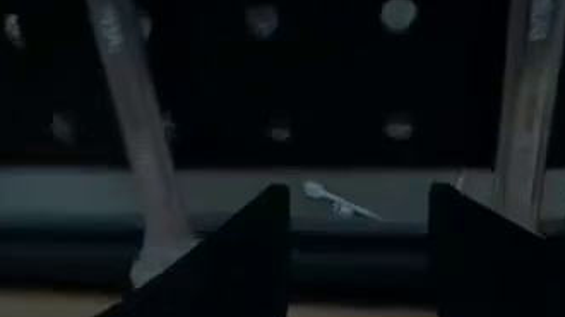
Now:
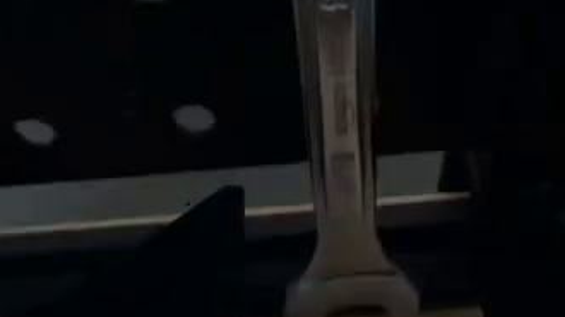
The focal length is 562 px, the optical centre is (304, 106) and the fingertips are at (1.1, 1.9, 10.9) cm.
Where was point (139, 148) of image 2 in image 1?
[351, 148]
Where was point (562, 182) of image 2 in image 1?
out of view
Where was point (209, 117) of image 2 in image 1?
[412, 125]
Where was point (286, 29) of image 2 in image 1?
[496, 55]
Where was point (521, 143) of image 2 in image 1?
out of view
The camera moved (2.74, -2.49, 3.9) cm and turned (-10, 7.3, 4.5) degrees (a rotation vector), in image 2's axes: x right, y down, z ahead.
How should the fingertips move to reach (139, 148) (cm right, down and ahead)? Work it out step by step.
Same point in image 1: (351, 148)
Lens distortion: small
Without the rotation = (351, 148) rotated by (10, -7.3, -4.5) degrees = (278, 49)
Shift in x = 278 - 139 = 139 px
Pixels from centre = 278 - 304 = -26 px
Depth = (focal length * move right - pixels from centre * move ahead) / shift = (562 * 2.74 - (-26) * 3.9) / 139 = (1539.88 - (-101.4)) / 139 = 1641.28 / 139 = 11.8 cm
Right of the camera = (x - centre x) * depth / focal length = (139 - 304) * 11.8 / 562 = -3.5 cm
Down from the camera = (y - centre y) * depth / focal length = (148 - 106) * 11.8 / 562 = 0.9 cm
Offset = (right, down, depth) - fingertips = (-3.5, 0.9, 11.8) - (1.1, 1.9, 10.9) = (-4.6, -1.0, 0.9) cm
Would the fingertips close on that exact spot? maybe
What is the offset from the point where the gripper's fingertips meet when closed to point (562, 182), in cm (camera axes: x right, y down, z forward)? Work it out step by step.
Same point in image 1: out of view, so can't triangulate
Estimated depth ≈ 13.2 cm
Right of the camera = (x - centre x) * depth / focal length = (562 - 304) * 13.2 / 562 = 6.1 cm
Down from the camera = (y - centre y) * depth / focal length = (182 - 106) * 13.2 / 562 = 1.8 cm
Offset = (right, down, depth) - fingertips = (6.1, 1.8, 13.2) - (1.1, 1.9, 10.9) = (5.0, -0.1, 2.3) cm
Would the fingertips close on that exact spot? no
